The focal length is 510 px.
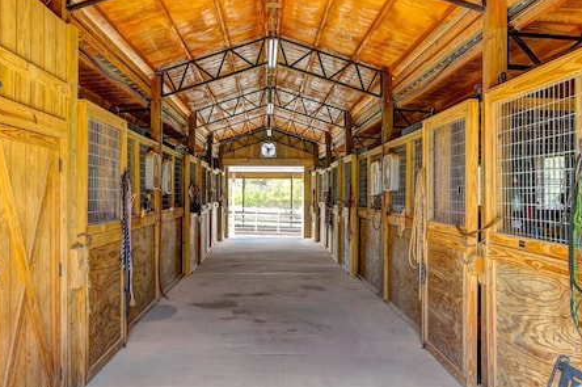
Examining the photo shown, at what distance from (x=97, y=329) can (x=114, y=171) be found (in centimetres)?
142

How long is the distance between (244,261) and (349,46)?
558cm

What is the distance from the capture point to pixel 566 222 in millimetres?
2607

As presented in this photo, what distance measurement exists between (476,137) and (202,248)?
27.6 ft

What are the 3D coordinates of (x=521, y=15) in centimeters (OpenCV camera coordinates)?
(174, -135, 374)

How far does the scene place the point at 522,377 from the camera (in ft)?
9.95

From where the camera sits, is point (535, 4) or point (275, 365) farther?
point (275, 365)

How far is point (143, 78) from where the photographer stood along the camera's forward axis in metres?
7.11

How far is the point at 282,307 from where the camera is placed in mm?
6524

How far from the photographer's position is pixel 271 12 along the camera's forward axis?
634 centimetres

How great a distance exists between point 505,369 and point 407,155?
2995 mm

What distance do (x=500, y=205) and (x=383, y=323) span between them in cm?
275

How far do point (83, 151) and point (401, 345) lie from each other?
11.0 ft

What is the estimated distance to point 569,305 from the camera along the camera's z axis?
8.40ft

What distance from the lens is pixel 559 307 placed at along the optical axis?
267 centimetres

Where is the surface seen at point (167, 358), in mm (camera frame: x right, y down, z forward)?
(-1085, 1445, 4515)

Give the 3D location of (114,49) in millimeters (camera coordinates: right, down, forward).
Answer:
(-1995, -1635, 5684)

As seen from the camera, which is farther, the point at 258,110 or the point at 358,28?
the point at 258,110

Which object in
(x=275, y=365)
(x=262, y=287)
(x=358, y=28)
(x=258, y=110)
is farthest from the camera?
(x=258, y=110)

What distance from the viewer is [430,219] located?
15.5ft

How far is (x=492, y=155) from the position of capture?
3.47 meters

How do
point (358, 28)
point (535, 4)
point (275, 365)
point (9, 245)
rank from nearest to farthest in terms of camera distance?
point (9, 245) → point (535, 4) → point (275, 365) → point (358, 28)
